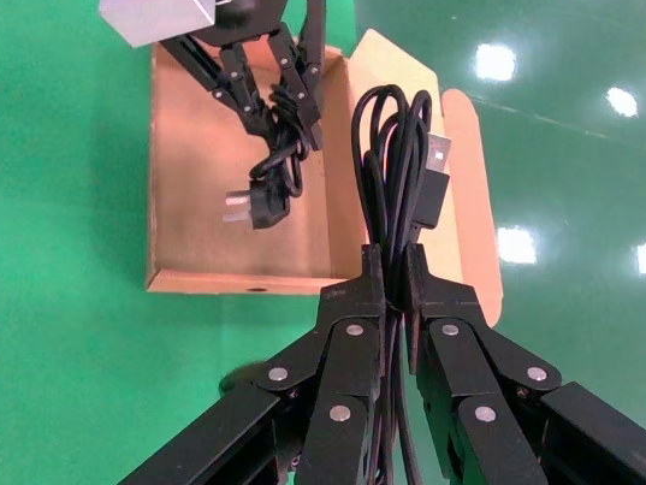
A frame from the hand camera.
Which of the spot at x=307, y=210 and the spot at x=63, y=207 is the camera farther from? -> the spot at x=307, y=210
Could you tell me how far apart the spot at x=17, y=249 and the spot at x=111, y=235 really are? -> approx. 6.6cm
Tell me which of the spot at x=540, y=288 and the spot at x=111, y=235 is more distant from the lens. -> the spot at x=540, y=288
How far from the camera would you say the spot at x=252, y=358 is? -> approx. 46.0cm
I want to know how far the spot at x=160, y=354 is from the camera. -> approx. 43.0cm
Estimate the real-world distance between the spot at x=540, y=288 and the spot at x=63, y=207. -> approx. 53.1cm
How far off is the spot at x=17, y=249 from whoever took this picture? -> approx. 40.8cm
